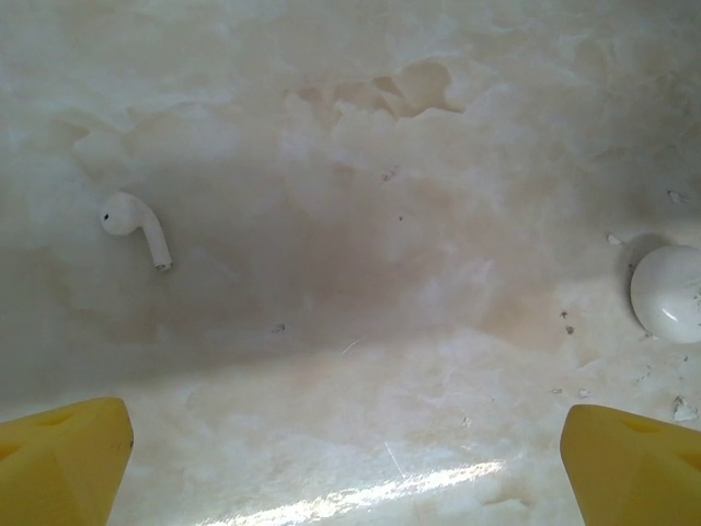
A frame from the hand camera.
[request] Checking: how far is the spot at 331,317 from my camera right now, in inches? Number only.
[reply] 7.2
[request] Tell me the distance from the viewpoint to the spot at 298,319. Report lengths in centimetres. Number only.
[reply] 17.9
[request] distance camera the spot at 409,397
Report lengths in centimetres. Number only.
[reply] 18.8
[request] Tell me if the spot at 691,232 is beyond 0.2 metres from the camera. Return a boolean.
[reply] true
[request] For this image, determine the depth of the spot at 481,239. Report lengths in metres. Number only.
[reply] 0.204
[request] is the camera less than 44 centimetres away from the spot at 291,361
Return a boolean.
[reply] true
